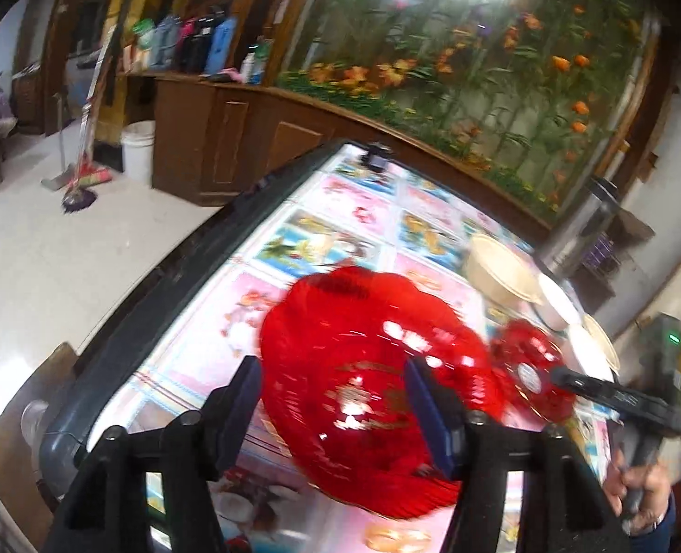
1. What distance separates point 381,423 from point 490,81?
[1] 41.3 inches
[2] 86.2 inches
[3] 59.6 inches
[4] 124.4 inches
[3]
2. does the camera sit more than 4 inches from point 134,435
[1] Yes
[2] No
[2]
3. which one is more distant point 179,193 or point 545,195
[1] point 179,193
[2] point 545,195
[1]
